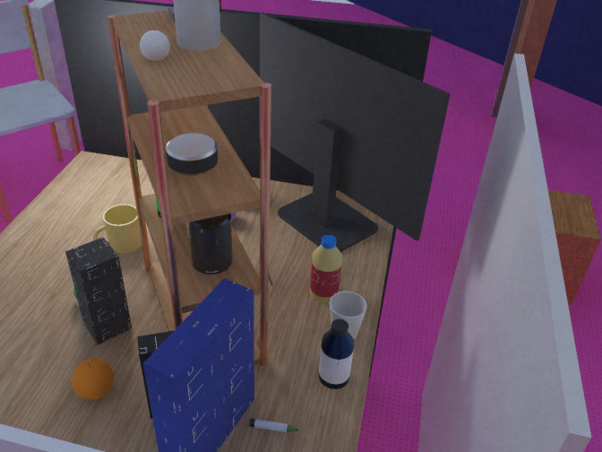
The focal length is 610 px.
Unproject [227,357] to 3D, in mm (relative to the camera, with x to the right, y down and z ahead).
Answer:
(-114, 202, 928)

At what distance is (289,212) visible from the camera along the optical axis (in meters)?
1.553

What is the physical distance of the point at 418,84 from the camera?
1146 mm

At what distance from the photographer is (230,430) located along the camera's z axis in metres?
1.047

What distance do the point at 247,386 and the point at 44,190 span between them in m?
0.894

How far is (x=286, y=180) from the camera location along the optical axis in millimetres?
1713

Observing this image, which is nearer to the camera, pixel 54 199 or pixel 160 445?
pixel 160 445

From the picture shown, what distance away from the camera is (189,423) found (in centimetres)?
88.2

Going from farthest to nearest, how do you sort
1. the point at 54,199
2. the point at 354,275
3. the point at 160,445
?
the point at 54,199 > the point at 354,275 > the point at 160,445

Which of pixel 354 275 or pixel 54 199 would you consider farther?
pixel 54 199

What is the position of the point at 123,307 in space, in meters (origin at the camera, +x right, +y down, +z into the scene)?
(-0.352, 0.160, 1.179)

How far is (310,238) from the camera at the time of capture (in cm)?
147.5

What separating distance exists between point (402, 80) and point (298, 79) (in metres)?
0.315

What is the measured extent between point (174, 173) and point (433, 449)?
3.392ft

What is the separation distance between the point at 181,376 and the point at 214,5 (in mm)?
533

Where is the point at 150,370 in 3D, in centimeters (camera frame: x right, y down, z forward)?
(-20.4, 19.7, 81.4)

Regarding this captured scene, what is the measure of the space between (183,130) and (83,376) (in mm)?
474

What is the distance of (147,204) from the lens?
122.9 centimetres

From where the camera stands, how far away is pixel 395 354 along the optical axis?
7.310ft

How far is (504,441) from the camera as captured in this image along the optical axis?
0.845 meters

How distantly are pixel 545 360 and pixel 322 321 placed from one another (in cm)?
60.0

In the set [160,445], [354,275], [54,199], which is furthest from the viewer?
[54,199]
